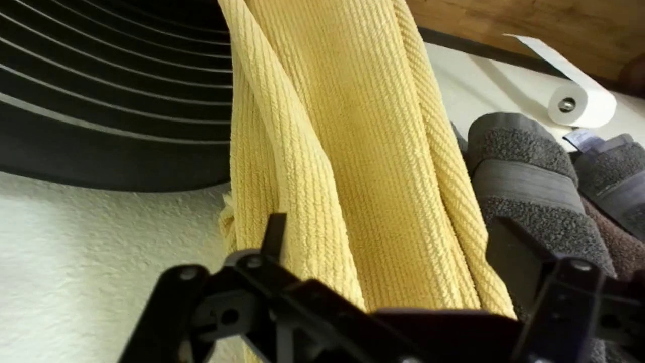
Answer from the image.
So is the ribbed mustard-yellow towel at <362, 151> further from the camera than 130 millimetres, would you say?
Yes
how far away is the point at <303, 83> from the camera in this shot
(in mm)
333 millimetres
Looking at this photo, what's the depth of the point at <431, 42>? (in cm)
118.0 centimetres
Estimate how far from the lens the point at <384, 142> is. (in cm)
30.2 centimetres
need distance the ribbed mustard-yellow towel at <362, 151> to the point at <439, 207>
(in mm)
78 millimetres
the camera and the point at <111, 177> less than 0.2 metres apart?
No
